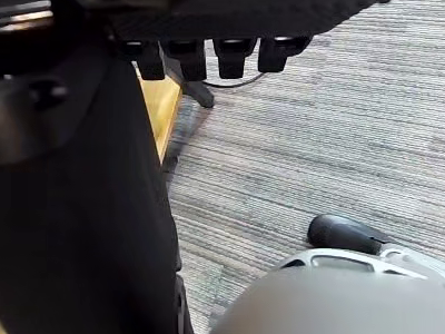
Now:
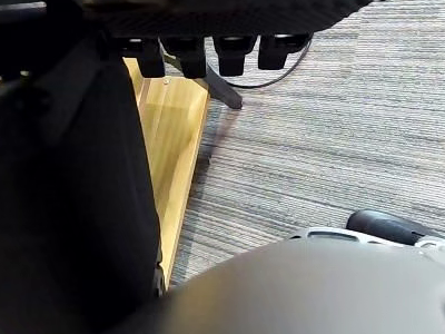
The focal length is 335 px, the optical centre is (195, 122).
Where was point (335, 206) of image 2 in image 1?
[299, 209]
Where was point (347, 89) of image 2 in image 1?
[316, 95]
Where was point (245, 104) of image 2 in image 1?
[217, 103]
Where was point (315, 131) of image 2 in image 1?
[283, 135]
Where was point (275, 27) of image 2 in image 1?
on the gripper
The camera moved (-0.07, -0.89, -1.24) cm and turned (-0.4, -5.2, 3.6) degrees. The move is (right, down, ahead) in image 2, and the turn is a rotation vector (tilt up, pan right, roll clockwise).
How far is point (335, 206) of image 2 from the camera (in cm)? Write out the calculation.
Same point in image 1: (299, 209)
Lens distortion: small
Corrected for the turn = (299, 209) rotated by (0.4, 5.2, -3.6) degrees = (339, 202)
Shift in x = 339 − 335 = 4 px, too small to triangulate
Depth by eye ≈ 53.3 cm
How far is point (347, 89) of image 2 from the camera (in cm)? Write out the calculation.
Same point in image 1: (316, 95)
Lens distortion: small
Corrected for the turn = (316, 95) rotated by (0.4, 5.2, -3.6) degrees = (350, 83)
Shift in y = 83 − 89 = -6 px, too small to triangulate
Depth by eye ≈ 55.9 cm
